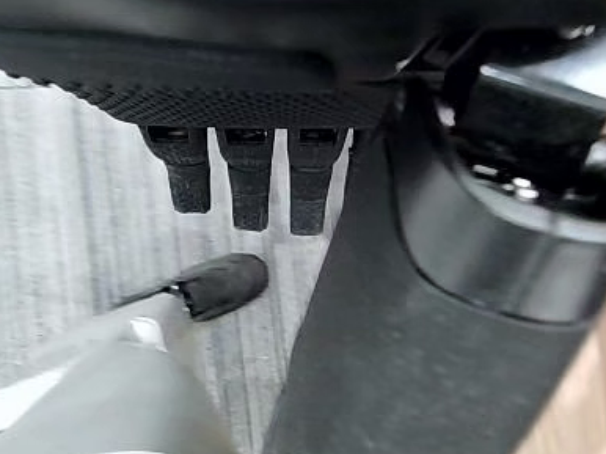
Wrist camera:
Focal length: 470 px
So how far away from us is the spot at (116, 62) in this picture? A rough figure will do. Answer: 7 centimetres
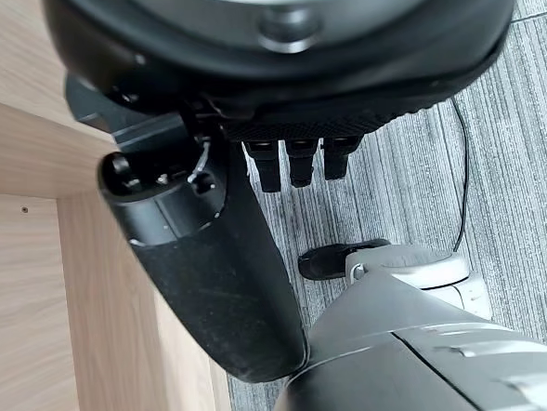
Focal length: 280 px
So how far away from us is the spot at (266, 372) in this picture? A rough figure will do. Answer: 10 centimetres
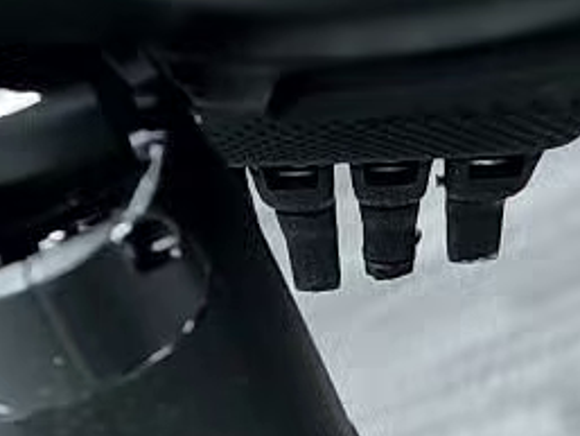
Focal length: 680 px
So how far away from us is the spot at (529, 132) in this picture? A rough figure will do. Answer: 8 centimetres
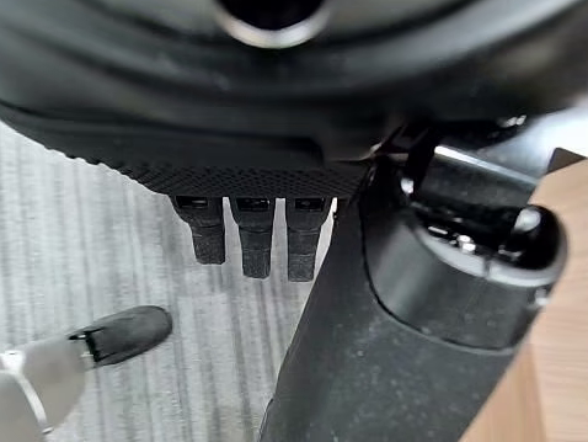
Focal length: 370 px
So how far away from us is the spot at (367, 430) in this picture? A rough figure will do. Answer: 7 centimetres
